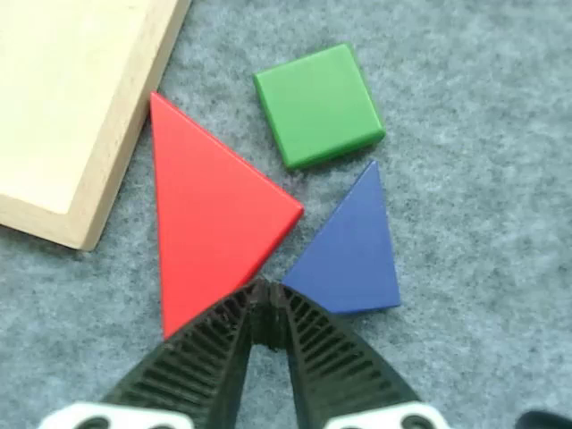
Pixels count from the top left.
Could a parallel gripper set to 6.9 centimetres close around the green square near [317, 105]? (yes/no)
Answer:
yes
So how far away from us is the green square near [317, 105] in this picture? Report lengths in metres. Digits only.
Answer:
0.133
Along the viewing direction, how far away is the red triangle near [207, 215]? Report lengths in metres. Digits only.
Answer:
0.130
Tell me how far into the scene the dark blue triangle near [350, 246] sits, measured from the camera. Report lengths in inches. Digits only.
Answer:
4.9
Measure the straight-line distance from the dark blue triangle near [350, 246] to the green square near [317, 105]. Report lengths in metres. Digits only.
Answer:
0.048
